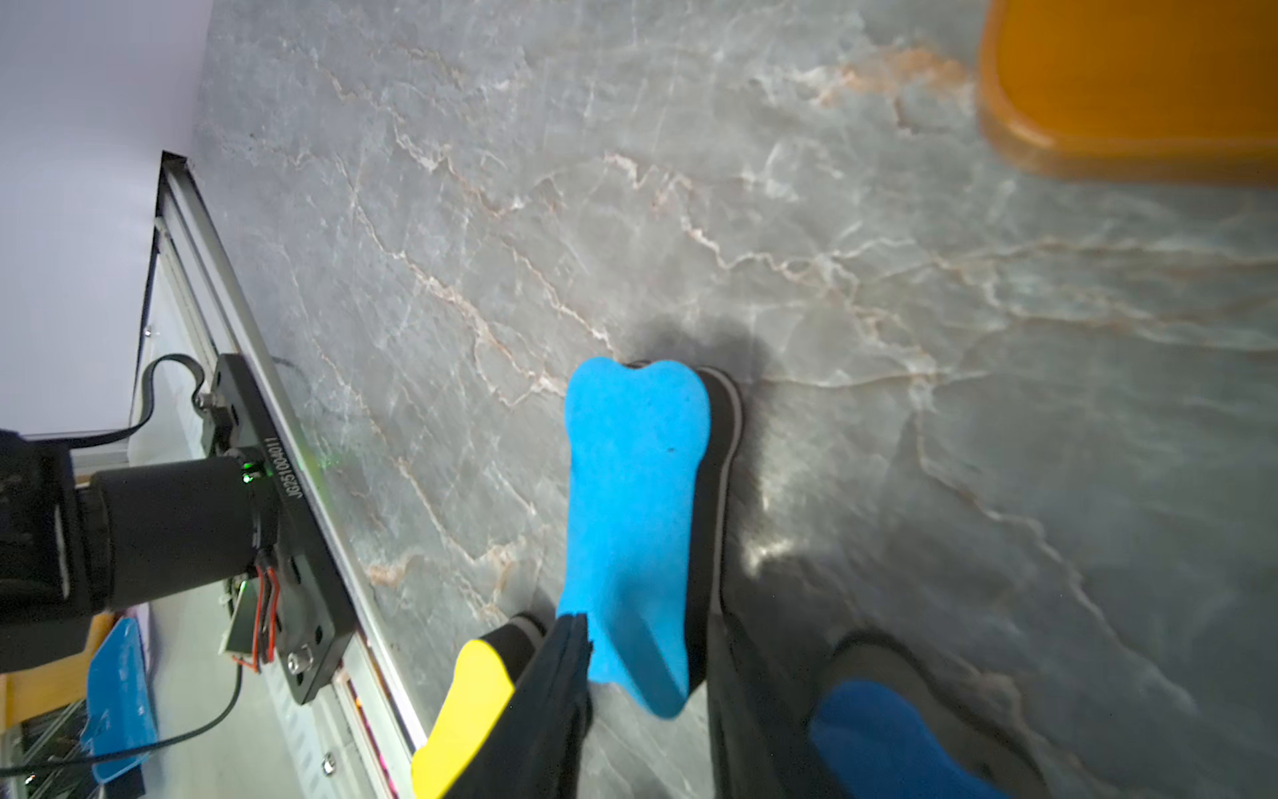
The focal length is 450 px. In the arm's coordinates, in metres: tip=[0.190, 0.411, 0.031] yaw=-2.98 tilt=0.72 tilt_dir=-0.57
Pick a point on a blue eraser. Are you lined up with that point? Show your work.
Blue eraser: at (636, 414)
Where the gripper would land if it went straight down: (644, 644)
Offset right in the picture: about -0.001 m
Offset up in the picture: about 0.046 m
Picture right, in the arm's axes = (cos(yaw), sin(yaw)) = (cos(-2.98), sin(-2.98)) = (-0.987, -0.161)
Picture up, in the arm's axes = (-sin(yaw), cos(yaw)) = (0.161, -0.987)
Move = offset right * picture right + offset up * picture up = -0.001 * (-0.987, -0.161) + 0.046 * (0.161, -0.987) = (0.008, -0.045) m
New position = tip + move = (0.190, 0.411) + (0.008, -0.045) = (0.198, 0.366) m
Length of the move = sqrt(0.008^2 + (-0.045)^2) = 0.046 m
Lined up (within 0.02 m)? 0.046 >= 0.02, so no
